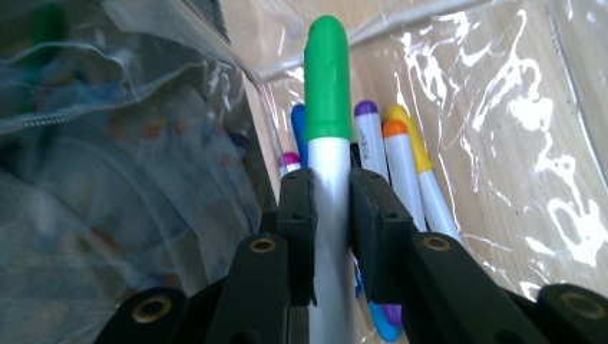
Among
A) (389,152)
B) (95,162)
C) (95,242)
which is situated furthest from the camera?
(95,162)

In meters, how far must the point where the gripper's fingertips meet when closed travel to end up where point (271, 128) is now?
0.126

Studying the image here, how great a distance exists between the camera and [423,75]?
0.207m

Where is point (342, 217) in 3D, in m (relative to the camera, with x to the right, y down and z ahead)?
(0.013, 0.014, 0.100)

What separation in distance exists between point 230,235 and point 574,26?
0.274m

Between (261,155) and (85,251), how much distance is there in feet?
0.446

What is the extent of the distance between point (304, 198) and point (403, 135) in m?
0.119

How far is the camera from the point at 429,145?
20.6 centimetres

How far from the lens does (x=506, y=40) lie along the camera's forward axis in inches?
7.78

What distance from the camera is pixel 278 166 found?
220 millimetres

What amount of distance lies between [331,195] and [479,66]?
0.535 feet

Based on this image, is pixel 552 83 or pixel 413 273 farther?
pixel 552 83

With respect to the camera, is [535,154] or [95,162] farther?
[95,162]

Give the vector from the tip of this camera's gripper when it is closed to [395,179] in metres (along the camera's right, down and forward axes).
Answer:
(0.047, -0.004, 0.076)

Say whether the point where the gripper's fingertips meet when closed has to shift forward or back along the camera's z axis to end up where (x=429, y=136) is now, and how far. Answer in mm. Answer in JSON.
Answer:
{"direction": "forward", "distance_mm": 94}

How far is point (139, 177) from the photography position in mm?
252

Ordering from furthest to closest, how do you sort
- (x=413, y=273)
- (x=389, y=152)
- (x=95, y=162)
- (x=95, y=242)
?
(x=95, y=162) > (x=95, y=242) > (x=389, y=152) > (x=413, y=273)

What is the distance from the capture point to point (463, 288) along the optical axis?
2.23 inches

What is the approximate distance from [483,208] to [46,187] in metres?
0.297

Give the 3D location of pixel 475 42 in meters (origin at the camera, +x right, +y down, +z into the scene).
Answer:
(0.112, -0.085, 0.201)

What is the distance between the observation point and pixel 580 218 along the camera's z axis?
0.616ft

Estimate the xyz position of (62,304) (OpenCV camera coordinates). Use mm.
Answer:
(-150, 82, 193)

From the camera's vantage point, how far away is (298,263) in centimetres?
7.8

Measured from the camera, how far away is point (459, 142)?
202 millimetres

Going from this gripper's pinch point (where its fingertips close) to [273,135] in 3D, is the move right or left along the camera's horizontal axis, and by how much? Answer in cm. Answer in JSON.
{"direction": "left", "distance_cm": 3.1}
